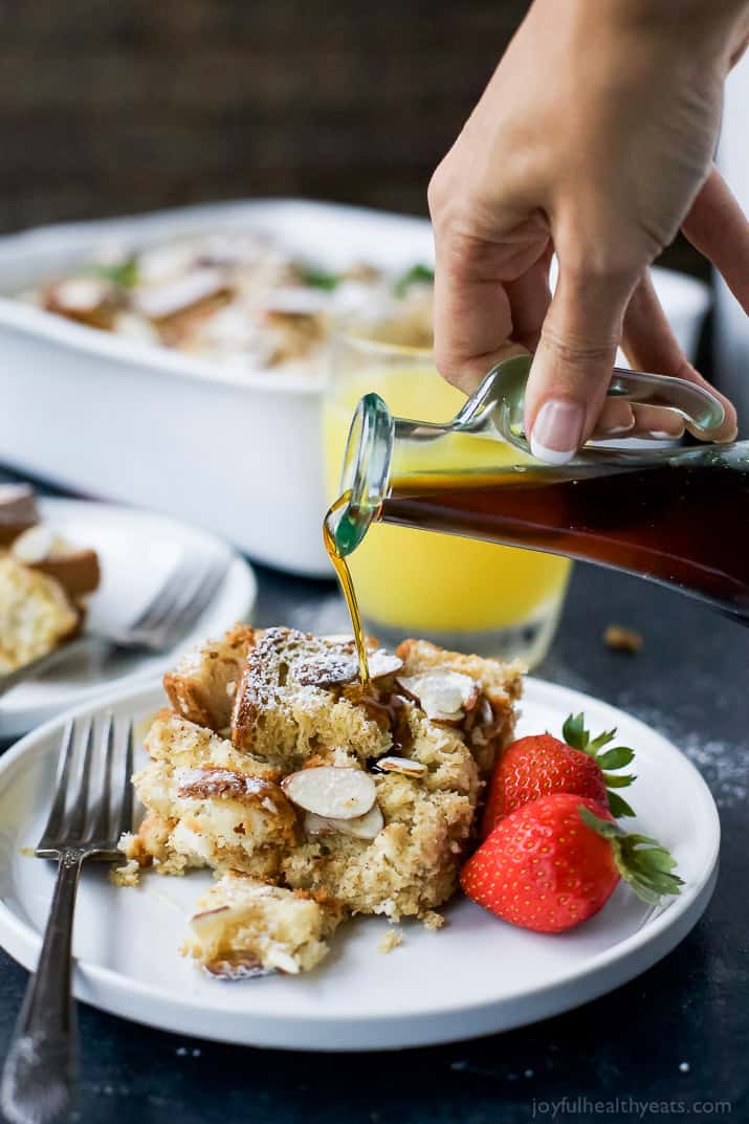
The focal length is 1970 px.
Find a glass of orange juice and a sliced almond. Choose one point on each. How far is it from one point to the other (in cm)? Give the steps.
Glass of orange juice: at (431, 559), depth ≈ 59.0 cm
Sliced almond: at (332, 791), depth ≈ 44.0 cm
Offset across the image ≈ 5.8 cm
Depth offset = 59.0 - 44.0 = 15.0 cm
Distance = sqrt(offset across the image^2 + depth offset^2) = sqrt(5.8^2 + 15.0^2) = 16.1 cm
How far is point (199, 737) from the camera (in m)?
0.46
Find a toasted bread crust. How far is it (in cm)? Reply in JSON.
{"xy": [211, 679], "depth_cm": 47.0}
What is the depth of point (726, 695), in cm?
58.4
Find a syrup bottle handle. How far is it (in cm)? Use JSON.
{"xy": [620, 384], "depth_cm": 42.3}
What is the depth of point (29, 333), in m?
0.71
